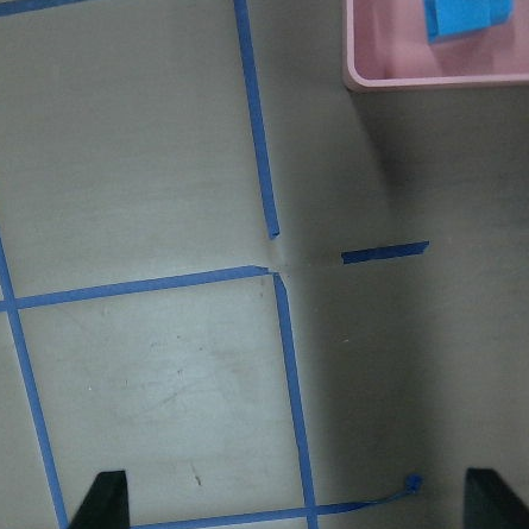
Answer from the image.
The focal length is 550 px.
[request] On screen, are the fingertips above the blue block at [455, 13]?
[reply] no
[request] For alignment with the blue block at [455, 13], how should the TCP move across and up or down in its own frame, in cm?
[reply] 13.3 cm right, then 22.4 cm up
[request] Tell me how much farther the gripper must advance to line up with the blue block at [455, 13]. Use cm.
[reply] 26.4 cm
